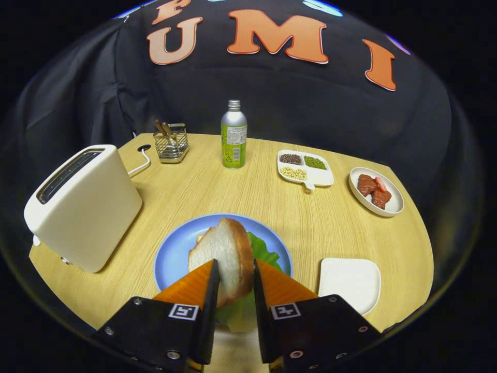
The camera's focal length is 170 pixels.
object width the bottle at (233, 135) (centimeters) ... 6
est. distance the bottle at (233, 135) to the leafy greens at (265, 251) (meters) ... 0.30
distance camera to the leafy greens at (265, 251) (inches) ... 10
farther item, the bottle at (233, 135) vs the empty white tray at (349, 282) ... bottle
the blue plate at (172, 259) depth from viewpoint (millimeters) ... 230
